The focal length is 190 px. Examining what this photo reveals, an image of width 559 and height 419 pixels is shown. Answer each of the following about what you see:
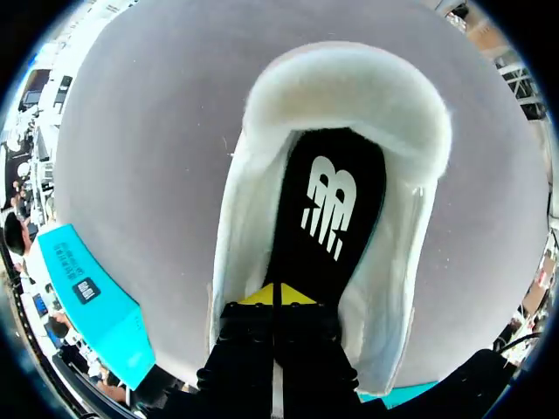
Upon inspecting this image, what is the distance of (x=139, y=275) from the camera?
21.0 centimetres

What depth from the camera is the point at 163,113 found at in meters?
0.148

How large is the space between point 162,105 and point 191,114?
49 mm

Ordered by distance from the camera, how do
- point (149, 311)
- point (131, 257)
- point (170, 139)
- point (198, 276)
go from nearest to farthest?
point (170, 139) < point (198, 276) < point (131, 257) < point (149, 311)

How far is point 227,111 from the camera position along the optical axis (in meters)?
0.139

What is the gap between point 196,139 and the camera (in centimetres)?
14.9

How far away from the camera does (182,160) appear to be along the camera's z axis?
0.156m

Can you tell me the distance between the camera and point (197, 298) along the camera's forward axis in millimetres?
194

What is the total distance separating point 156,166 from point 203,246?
0.330 feet

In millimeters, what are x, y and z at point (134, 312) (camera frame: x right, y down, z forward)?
(-254, 176, 218)

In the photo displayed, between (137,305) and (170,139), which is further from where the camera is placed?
(137,305)

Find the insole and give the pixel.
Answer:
(328, 202)

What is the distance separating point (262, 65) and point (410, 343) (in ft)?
1.251

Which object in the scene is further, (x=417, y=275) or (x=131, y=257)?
(x=131, y=257)

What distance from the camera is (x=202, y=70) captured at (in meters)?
0.132

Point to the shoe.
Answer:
(237, 261)

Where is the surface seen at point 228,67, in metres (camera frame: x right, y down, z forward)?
(-0.046, -0.137, 0.128)

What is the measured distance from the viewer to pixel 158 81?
140mm

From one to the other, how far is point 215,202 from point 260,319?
4.52 inches
